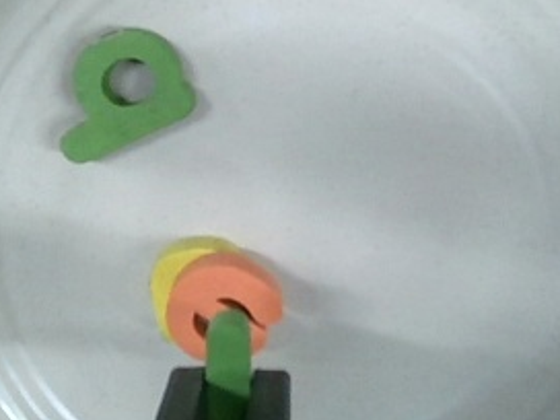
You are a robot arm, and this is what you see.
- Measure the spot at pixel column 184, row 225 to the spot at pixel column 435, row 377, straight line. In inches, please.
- About 3 in.
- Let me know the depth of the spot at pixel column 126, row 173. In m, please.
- About 0.19 m.
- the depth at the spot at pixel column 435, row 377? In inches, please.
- About 8 in.
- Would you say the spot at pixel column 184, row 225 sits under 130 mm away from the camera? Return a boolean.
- False
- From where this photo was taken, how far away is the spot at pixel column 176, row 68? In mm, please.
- About 177 mm.
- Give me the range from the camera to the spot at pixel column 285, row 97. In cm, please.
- About 19 cm.
